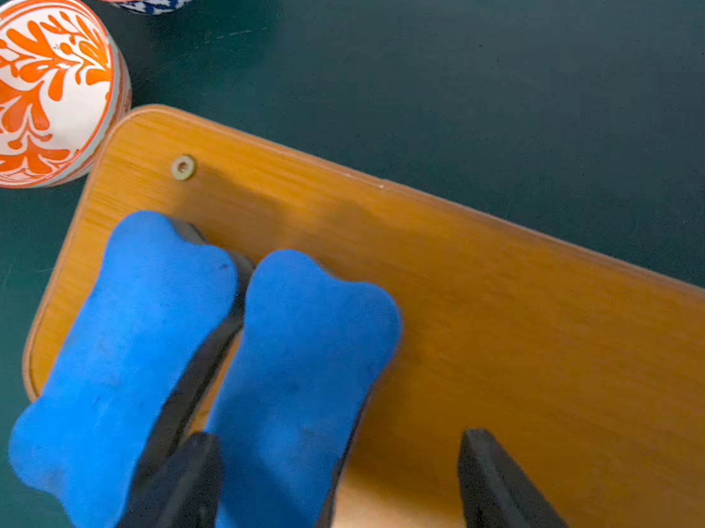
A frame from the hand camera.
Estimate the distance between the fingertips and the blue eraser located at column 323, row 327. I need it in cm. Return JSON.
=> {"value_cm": 2.9}
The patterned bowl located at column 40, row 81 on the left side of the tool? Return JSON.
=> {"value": true}
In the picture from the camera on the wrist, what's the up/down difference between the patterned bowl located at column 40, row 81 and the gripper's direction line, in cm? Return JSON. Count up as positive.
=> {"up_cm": 3.8}
